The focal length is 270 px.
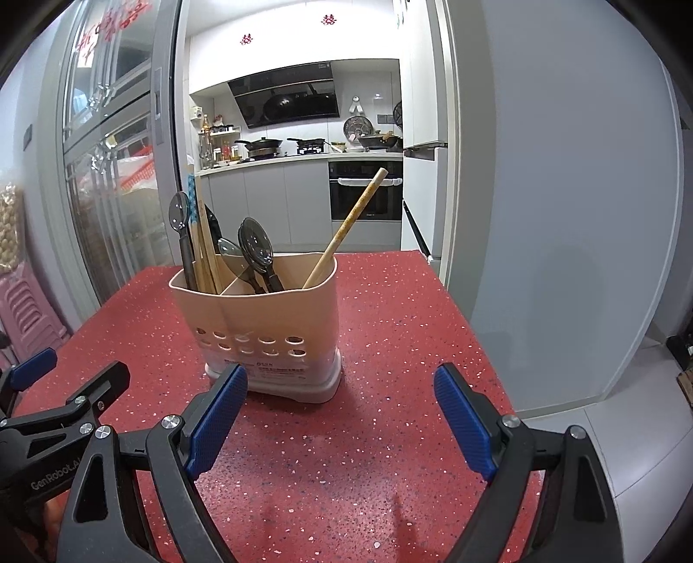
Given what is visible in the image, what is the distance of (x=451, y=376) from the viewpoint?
0.10m

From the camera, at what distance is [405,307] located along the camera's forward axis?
15.86 inches

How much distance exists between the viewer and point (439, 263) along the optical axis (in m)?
0.64

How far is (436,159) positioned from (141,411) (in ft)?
2.29

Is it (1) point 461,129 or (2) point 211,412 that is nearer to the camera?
(2) point 211,412

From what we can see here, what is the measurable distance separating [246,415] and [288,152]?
7.287 ft

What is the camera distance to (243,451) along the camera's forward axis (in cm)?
20.4

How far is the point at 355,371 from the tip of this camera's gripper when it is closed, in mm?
174

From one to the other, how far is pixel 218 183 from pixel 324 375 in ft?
7.15

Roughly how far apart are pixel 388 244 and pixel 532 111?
1.72 m

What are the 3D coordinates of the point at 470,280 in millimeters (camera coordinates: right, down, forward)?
(260, -30, 486)

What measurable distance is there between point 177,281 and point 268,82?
228.1cm

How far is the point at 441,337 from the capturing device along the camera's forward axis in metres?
0.34

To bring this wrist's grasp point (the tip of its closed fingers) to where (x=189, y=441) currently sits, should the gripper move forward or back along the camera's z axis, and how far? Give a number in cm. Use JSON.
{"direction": "back", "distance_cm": 6.6}

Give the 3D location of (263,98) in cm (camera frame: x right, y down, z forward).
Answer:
(-69.4, -178.8, 186.3)

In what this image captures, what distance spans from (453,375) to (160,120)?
75.2cm

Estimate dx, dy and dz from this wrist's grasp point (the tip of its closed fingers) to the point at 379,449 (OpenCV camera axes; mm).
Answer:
(34, 100, 78)

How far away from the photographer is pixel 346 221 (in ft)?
0.76

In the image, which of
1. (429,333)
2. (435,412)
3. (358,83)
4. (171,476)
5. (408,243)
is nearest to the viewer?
(171,476)

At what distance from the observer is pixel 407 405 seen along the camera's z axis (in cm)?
24.8

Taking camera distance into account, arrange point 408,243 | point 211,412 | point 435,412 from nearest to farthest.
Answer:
point 211,412
point 435,412
point 408,243

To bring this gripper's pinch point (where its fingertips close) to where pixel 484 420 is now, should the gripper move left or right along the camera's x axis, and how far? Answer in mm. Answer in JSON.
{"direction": "right", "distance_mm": 47}

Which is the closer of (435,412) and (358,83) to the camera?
(435,412)

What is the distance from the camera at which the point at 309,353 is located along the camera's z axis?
0.745 feet

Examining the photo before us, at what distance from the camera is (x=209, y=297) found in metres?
0.20

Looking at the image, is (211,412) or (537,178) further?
(537,178)

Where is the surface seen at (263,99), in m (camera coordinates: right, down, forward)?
(-0.688, -1.788, 1.872)
